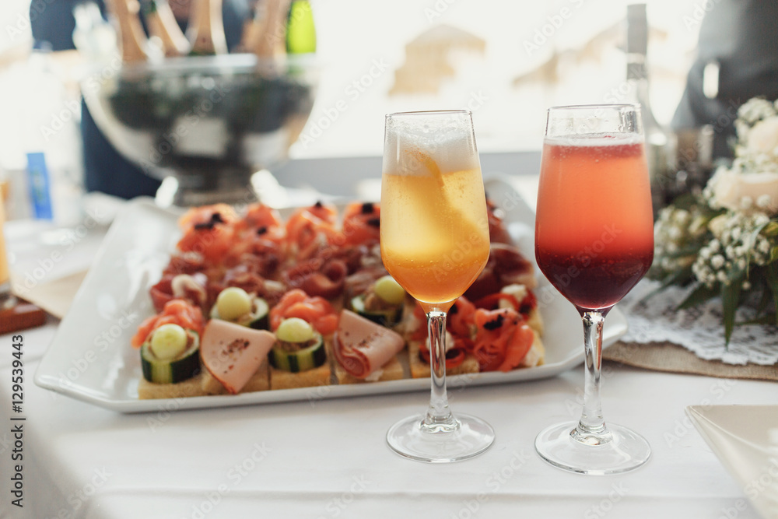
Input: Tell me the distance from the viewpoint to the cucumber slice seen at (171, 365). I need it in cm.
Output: 62.4 centimetres from the camera.
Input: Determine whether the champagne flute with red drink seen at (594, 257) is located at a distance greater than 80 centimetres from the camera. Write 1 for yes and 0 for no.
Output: 0
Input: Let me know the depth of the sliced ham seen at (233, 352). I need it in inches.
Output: About 24.6 inches.
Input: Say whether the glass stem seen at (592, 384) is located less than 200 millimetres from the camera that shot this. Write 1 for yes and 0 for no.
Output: 0
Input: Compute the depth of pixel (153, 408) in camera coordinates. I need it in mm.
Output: Pixel (153, 408) sits about 606 millimetres away.
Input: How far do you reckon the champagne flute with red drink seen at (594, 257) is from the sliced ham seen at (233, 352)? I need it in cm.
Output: Around 23.7 centimetres.
